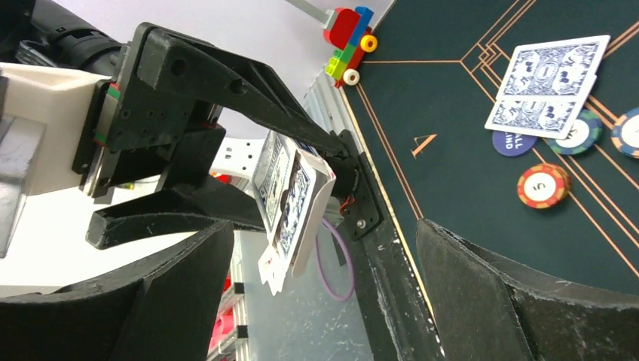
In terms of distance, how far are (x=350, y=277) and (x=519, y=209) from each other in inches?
10.44

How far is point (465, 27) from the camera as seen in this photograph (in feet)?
1.398

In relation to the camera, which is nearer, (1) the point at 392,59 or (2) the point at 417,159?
(2) the point at 417,159

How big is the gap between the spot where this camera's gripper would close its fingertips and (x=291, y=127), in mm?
75

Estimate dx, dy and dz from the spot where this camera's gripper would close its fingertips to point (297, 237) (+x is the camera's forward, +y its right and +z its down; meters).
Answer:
(0.025, -0.013, 0.002)

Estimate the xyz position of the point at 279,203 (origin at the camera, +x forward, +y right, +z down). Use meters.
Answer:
(0.194, -0.027, 0.011)

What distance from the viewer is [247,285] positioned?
83.0 centimetres

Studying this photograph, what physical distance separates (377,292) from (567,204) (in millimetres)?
261

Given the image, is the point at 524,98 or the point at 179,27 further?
the point at 179,27

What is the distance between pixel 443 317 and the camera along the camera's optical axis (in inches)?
4.49

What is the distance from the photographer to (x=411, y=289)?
0.418 meters

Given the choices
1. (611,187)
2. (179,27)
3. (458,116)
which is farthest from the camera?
(179,27)

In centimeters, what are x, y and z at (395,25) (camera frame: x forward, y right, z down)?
(54.6, 11.7, -26.7)

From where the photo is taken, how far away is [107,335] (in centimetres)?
6.4

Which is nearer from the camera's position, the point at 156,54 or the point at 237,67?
the point at 156,54

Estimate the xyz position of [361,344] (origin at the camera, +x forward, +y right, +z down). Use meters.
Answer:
(0.467, 0.051, 0.229)

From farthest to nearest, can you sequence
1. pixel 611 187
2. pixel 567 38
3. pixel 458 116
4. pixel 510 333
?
pixel 458 116, pixel 567 38, pixel 611 187, pixel 510 333

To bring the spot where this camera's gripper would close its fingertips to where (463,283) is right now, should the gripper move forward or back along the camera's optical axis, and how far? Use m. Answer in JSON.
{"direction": "back", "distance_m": 0.051}

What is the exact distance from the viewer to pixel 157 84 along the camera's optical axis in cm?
13.6

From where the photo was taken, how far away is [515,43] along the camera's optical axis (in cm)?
36.4

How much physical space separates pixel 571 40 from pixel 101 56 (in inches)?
15.47

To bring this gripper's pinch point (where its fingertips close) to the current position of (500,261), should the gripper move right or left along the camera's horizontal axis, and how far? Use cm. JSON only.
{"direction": "right", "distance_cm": 5.3}

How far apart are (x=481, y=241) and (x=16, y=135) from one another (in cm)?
37.6

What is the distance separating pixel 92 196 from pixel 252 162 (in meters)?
0.284

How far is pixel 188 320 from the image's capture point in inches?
3.97

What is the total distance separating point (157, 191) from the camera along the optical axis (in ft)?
0.681

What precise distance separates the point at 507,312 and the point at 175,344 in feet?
0.287
